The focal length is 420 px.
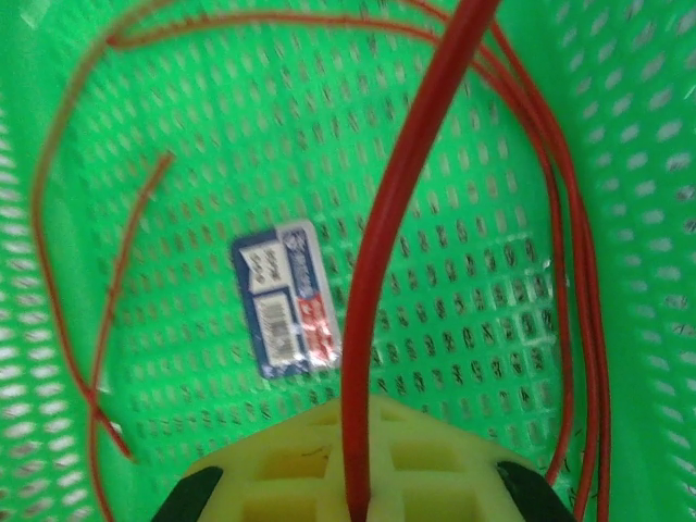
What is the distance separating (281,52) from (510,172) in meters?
0.093

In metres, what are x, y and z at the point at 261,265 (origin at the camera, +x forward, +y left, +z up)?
(0.158, 0.034, -0.002)

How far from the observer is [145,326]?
0.172 m

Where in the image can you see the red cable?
(381,273)

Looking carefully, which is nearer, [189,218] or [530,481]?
[530,481]

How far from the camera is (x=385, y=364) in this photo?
14.9 cm

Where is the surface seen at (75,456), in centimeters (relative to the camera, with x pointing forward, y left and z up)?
(16.9, 11.1, -7.8)

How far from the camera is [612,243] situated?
12.0 cm

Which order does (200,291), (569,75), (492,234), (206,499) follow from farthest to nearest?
(200,291) > (492,234) > (569,75) > (206,499)

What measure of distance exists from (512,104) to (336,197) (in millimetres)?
65

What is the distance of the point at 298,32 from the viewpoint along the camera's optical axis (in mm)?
153

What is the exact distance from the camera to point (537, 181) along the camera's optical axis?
136mm

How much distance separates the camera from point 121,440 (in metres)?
0.173

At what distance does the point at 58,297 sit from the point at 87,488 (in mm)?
79

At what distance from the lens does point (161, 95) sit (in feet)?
0.550

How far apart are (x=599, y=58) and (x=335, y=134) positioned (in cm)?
8.2

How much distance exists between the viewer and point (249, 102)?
159 mm

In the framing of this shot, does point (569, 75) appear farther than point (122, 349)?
No
